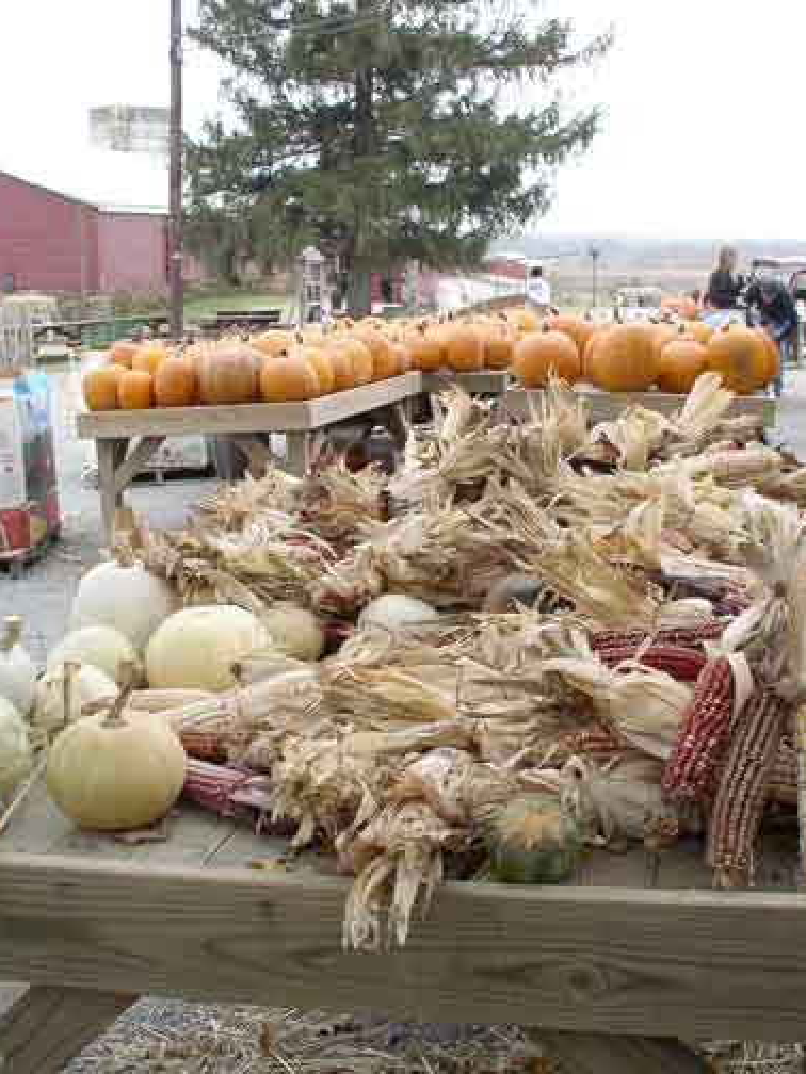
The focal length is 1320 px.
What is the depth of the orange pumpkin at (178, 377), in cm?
724.2
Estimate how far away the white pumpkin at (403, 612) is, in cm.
256.8
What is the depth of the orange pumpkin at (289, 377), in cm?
708.2
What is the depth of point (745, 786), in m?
1.692
